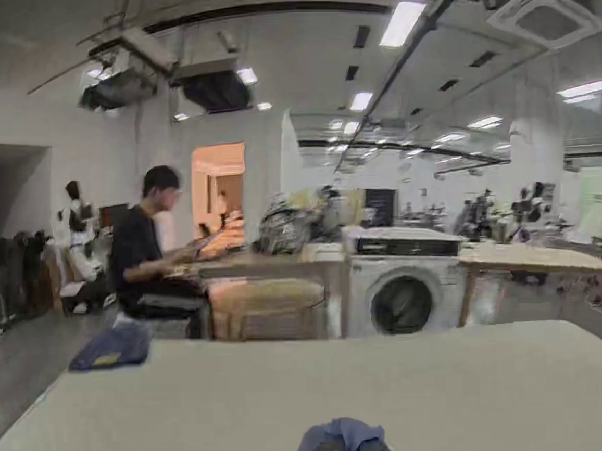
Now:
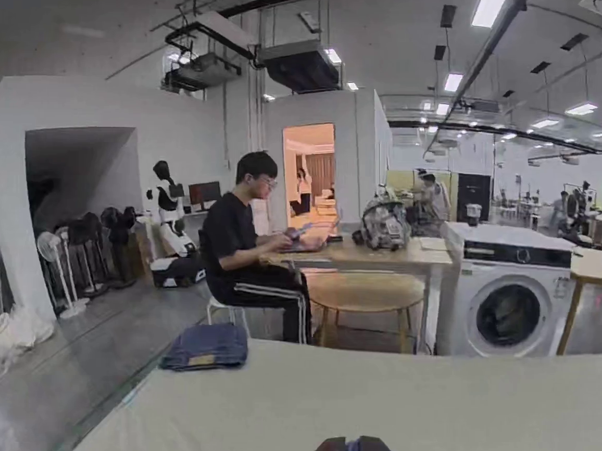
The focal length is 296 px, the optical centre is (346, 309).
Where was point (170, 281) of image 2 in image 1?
[80, 306]
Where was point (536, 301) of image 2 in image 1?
[428, 291]
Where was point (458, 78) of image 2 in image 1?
[367, 96]
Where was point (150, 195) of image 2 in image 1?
[60, 216]
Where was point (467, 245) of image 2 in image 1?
[359, 243]
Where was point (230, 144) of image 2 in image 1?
[141, 165]
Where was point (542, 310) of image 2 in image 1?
[434, 298]
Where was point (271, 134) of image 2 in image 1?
[181, 154]
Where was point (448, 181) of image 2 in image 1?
[354, 197]
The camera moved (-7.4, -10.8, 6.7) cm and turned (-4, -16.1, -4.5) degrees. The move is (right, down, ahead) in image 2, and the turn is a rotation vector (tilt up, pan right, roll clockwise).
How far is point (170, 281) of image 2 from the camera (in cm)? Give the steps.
Same point in image 1: (80, 306)
Lens distortion: too large to triangulate
Estimated depth ≈ 316.3 cm
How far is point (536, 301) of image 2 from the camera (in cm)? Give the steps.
Same point in image 1: (428, 291)
Lens distortion: too large to triangulate
Estimated depth ≈ 129.8 cm
